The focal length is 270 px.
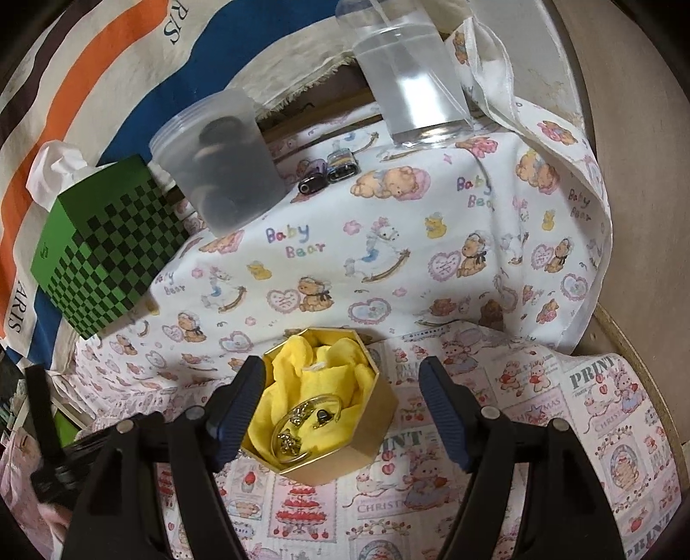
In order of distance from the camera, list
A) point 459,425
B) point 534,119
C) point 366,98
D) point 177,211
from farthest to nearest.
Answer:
point 177,211 → point 366,98 → point 534,119 → point 459,425

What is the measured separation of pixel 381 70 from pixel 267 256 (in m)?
0.17

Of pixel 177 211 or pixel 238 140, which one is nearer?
pixel 238 140

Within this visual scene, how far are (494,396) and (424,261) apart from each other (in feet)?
0.37

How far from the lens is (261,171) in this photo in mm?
182

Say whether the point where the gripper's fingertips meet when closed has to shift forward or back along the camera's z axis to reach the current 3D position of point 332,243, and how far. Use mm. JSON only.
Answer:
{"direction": "forward", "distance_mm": 42}

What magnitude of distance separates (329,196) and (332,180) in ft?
0.06

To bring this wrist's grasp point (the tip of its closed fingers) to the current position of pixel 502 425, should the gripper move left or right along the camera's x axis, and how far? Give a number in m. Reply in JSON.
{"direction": "right", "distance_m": 0.048}

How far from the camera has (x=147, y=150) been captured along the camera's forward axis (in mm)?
205

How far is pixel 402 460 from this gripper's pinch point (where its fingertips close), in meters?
0.08

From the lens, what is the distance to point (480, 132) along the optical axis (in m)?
0.15

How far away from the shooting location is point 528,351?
0.17m

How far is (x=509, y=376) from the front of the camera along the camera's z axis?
6.38 inches

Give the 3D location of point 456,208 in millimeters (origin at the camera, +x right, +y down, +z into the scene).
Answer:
(76, -55, 160)

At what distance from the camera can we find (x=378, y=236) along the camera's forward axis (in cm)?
16.9

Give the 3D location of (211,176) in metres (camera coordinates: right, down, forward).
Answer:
(-0.097, -0.085, 0.165)

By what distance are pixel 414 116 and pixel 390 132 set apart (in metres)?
0.02

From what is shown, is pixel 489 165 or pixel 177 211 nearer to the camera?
pixel 489 165

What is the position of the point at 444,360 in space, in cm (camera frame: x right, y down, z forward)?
(8.2, 5.7, 19.8)

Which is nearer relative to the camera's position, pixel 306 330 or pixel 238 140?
pixel 238 140

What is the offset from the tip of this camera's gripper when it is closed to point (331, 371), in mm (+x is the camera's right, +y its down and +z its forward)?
(-10, 25, 65)

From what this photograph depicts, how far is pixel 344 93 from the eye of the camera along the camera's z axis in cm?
25.3

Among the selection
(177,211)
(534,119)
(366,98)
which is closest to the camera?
(534,119)

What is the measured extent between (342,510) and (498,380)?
14.4cm

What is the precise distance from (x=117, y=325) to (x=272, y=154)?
26.9 centimetres

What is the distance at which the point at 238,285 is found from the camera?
20.2 centimetres

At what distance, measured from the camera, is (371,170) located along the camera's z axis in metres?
0.16
